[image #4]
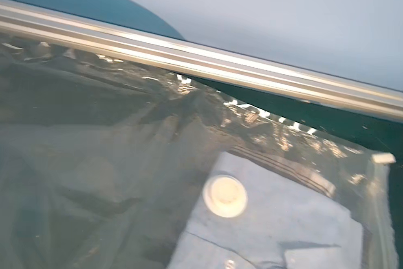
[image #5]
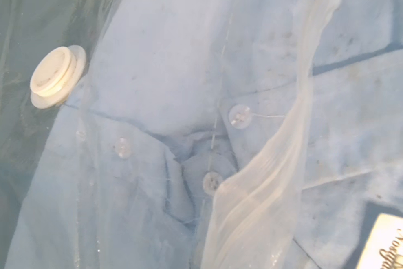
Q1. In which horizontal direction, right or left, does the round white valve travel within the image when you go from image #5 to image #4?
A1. right

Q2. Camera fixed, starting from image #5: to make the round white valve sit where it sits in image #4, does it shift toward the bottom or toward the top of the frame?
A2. toward the bottom

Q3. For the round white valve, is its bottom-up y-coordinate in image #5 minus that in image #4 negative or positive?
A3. positive

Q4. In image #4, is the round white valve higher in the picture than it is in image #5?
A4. no

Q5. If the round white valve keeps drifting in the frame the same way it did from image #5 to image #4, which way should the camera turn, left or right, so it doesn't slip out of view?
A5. right

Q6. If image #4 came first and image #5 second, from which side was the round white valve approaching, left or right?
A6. right

